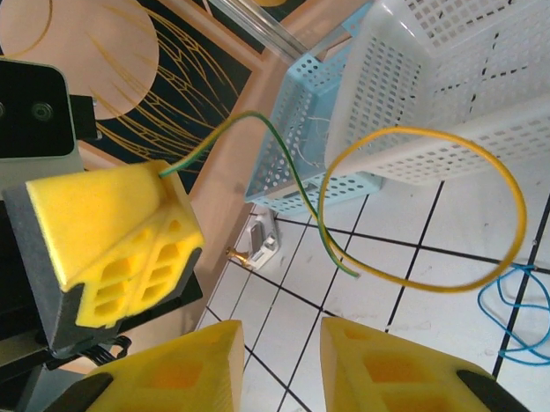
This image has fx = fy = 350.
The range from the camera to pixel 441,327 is 29.4 cm.
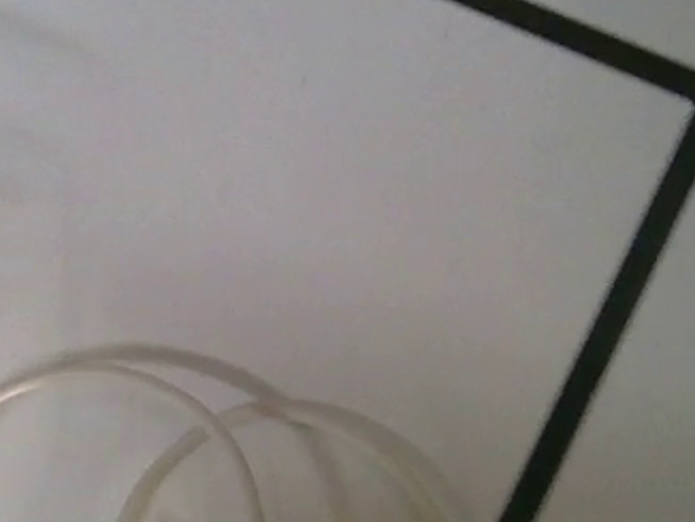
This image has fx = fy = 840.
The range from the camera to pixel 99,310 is 10.2 cm.
